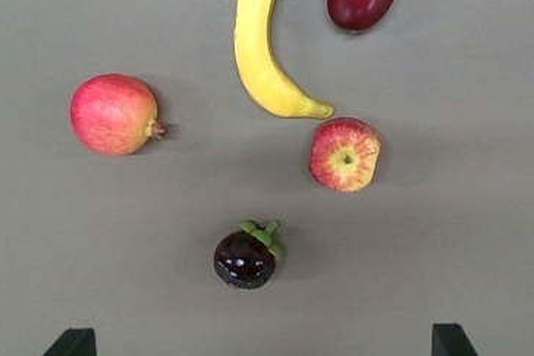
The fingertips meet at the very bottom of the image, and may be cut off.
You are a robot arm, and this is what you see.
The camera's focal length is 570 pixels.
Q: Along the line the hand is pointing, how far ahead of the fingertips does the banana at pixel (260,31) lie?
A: 14.3 inches.
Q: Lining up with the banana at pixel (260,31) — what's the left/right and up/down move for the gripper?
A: Left by 1.2 inches / up by 4.6 inches.
